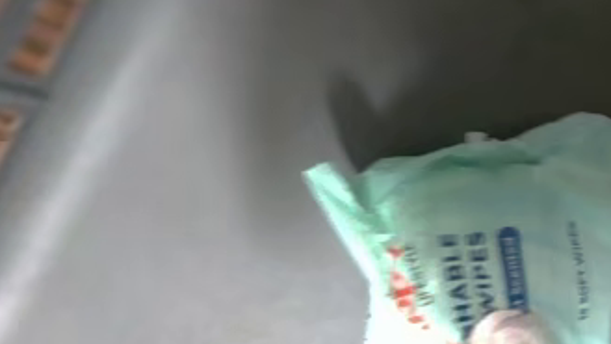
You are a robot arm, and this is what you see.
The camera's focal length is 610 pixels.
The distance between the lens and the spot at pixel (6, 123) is 154 mm.
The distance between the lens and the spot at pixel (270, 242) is 167 mm.
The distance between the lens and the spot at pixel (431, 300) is 126 mm.
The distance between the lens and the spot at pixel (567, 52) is 149 mm.
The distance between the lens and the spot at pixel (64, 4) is 148 mm.
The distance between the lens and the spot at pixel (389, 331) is 139 mm.
